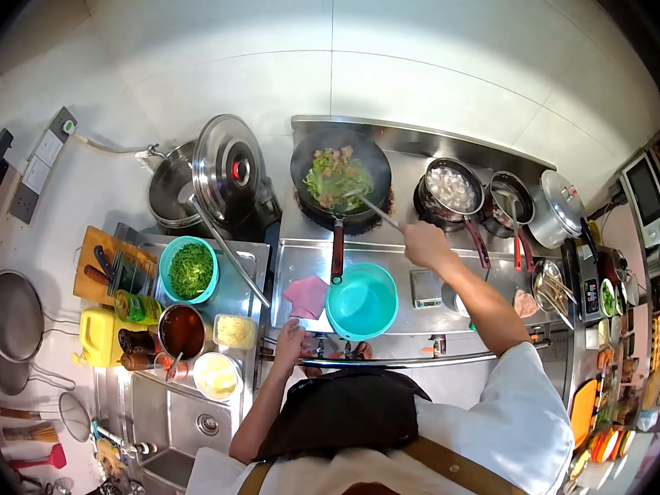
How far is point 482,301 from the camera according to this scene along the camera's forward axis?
14.53 inches

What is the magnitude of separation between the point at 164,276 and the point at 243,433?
0.55m

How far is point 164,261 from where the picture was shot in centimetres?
70.7

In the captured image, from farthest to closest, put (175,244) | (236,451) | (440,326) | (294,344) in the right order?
(440,326) > (175,244) > (294,344) > (236,451)

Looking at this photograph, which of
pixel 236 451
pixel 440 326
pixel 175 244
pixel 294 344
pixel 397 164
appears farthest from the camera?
pixel 397 164

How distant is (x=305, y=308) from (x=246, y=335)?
20.3 cm

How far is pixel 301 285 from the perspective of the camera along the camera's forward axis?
32.28 inches

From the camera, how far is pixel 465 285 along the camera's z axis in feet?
1.25

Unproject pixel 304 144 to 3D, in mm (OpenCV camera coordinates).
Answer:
(-86, -343, 798)

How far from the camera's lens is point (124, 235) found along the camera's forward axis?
786 millimetres

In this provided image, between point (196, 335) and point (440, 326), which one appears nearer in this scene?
point (196, 335)

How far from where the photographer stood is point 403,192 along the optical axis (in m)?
0.90

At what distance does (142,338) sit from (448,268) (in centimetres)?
81.3

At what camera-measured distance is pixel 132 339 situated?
524mm

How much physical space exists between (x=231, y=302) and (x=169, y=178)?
59.9 cm

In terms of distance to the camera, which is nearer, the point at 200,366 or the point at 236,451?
the point at 236,451

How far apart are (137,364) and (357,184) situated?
94.9 cm

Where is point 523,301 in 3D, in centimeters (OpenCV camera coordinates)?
(79.5, 22.0, 79.7)

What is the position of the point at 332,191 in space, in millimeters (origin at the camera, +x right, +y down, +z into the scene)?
(8, -189, 844)

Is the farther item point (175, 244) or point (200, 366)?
point (175, 244)

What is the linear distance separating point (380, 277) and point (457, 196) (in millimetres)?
411

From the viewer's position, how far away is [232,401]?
25.88 inches

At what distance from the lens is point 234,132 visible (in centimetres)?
79.6
